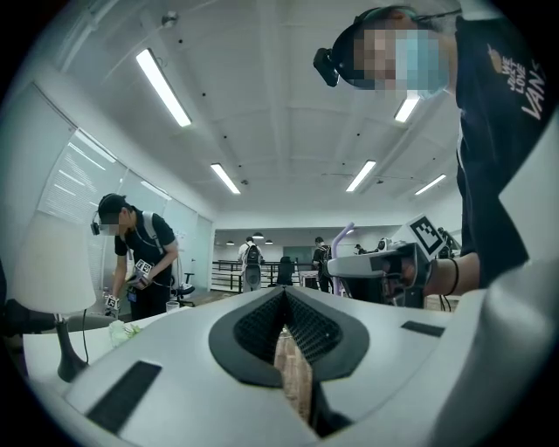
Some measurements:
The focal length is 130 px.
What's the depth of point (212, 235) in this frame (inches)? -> About 165.4 in from the camera.
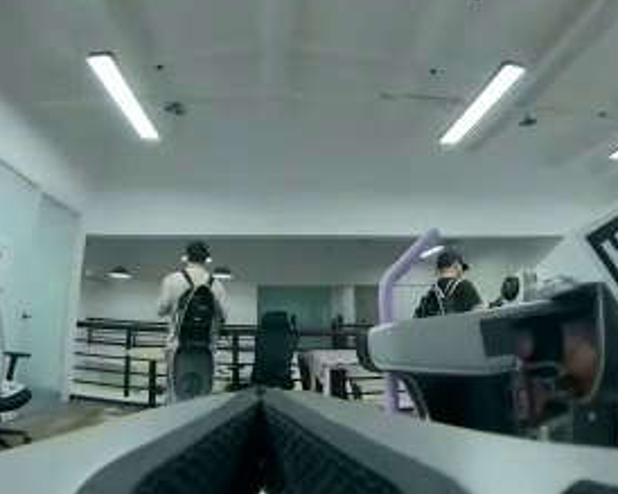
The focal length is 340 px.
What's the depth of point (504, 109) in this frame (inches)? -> About 149.7 in from the camera.
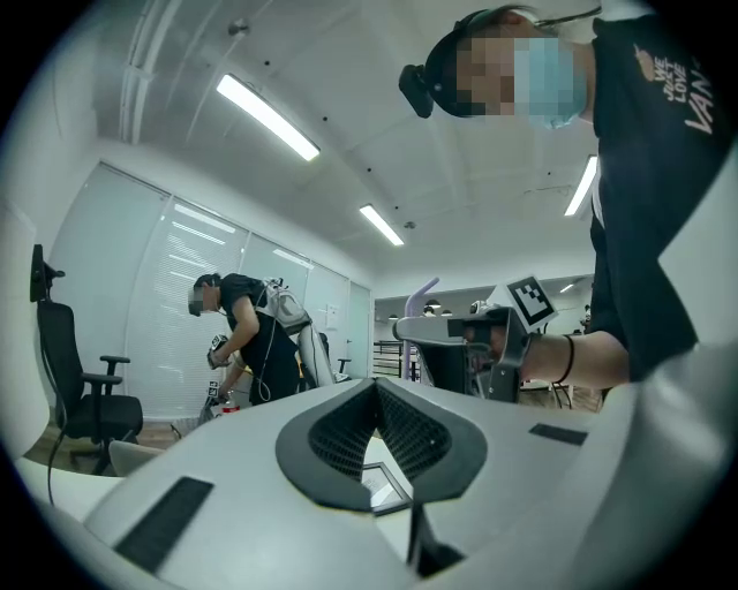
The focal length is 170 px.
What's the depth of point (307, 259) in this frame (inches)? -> About 113.4 in from the camera.
